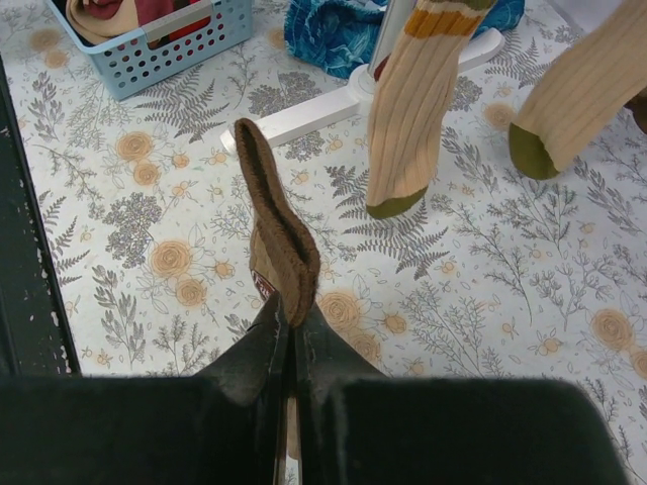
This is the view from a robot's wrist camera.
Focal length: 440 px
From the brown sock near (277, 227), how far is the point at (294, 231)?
About 0.2 inches

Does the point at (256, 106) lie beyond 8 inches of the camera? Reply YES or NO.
YES

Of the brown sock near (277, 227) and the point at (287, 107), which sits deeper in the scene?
The point at (287, 107)

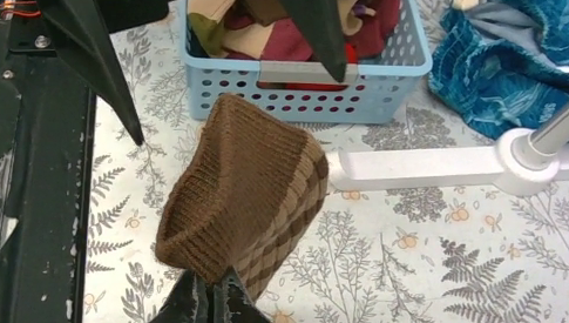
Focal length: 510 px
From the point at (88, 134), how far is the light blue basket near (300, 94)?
About 7.7 inches

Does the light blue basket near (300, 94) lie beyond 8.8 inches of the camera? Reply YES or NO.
YES

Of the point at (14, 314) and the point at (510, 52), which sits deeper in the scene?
The point at (510, 52)

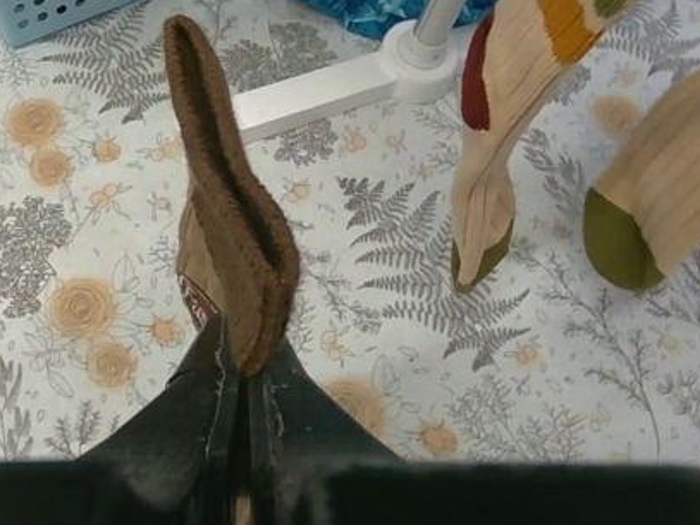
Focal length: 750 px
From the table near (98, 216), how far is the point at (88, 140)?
About 2.4 inches

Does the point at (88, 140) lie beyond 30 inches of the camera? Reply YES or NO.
NO

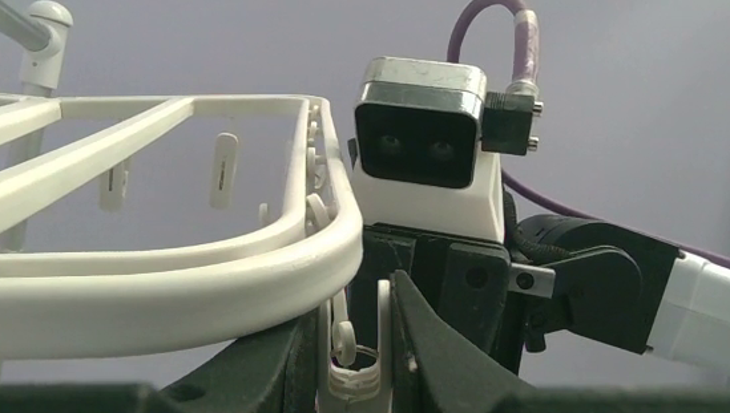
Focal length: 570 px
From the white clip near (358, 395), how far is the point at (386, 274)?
About 2.9 inches

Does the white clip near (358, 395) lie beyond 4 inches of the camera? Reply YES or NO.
YES

